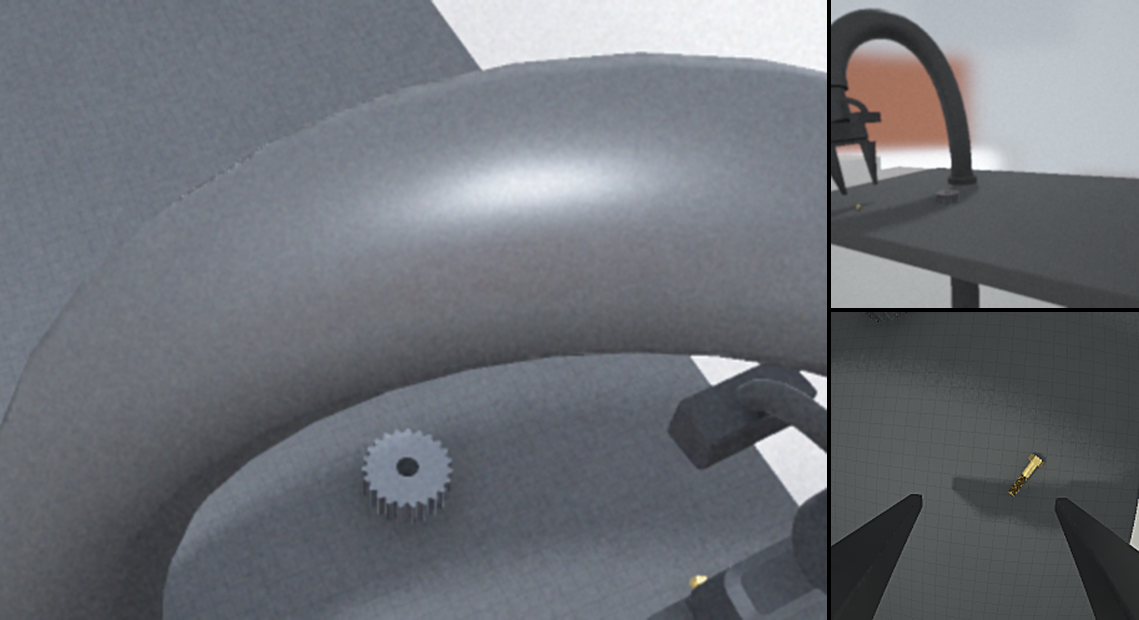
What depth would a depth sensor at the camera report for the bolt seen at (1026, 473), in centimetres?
Approximately 16.4 cm

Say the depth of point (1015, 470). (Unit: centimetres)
Approximately 17.2 cm

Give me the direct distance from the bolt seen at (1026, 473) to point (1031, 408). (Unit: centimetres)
Approximately 4.5 cm

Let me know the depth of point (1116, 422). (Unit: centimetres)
Approximately 16.4 cm

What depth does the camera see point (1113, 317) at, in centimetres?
Approximately 15.7 cm

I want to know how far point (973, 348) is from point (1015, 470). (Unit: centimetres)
Approximately 9.3 cm

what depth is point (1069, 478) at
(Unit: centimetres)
Approximately 17.0 cm

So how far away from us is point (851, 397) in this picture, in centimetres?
Approximately 17.6 cm

